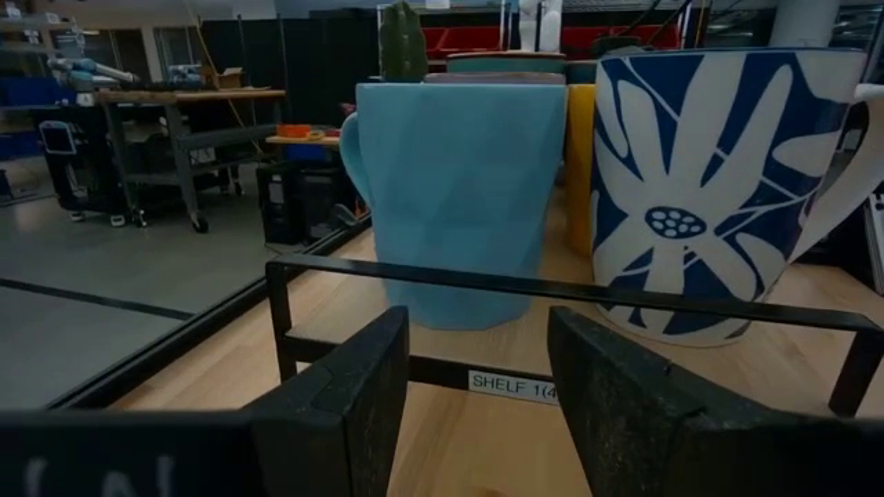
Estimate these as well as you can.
Question: you're the gripper. is the blue mug seen at (463, 193) less than 4.2 cm from your fingertips? Answer in JSON.
Answer: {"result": false}

Question: How far sideways must you move the gripper to be aligned with the patterned mug seen at (705, 193)? Answer in centimetres. Answer in JSON. Positive means left.
Answer: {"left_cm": -7}

Question: Would a 3 cm advance of the TCP along its approach vector fall short of the patterned mug seen at (705, 193)? Answer in JSON.
Answer: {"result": true}

Question: Should the arm shift up or down, in the image from its camera, to be aimed at the patterned mug seen at (705, 193)? Answer in JSON.
Answer: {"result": "up"}

